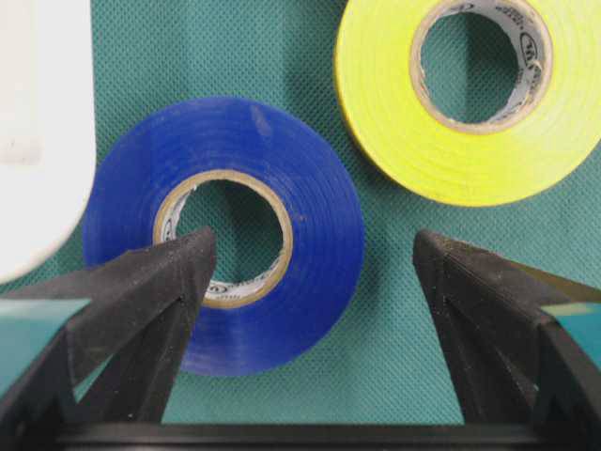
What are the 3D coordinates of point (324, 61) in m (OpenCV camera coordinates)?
(0.008, -0.043, 0.171)

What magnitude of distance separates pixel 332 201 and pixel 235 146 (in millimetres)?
30

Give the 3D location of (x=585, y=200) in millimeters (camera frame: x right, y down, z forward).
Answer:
(84, -4, 177)

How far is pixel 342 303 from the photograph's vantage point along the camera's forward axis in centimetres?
16.6

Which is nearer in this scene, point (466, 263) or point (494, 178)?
point (466, 263)

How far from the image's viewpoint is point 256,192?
0.175 meters

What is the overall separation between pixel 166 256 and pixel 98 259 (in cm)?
4.7

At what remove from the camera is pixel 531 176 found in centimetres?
16.1

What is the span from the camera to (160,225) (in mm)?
165

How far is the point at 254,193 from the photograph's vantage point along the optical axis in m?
0.175

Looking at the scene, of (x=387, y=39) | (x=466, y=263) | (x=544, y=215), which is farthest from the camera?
(x=544, y=215)

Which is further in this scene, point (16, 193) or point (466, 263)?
point (16, 193)

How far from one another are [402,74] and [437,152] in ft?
0.073

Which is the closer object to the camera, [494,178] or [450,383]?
[494,178]

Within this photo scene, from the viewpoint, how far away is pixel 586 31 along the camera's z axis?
0.157m

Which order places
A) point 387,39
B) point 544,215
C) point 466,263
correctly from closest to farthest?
point 466,263, point 387,39, point 544,215

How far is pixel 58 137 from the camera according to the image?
5.13 inches

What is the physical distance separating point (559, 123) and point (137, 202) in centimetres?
11.4

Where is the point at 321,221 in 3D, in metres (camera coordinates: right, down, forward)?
(0.007, 0.002, 0.164)

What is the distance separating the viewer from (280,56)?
0.171 m

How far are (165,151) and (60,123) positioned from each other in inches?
1.41

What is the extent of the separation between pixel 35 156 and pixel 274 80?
7.2cm

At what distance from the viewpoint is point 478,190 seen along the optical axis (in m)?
0.161
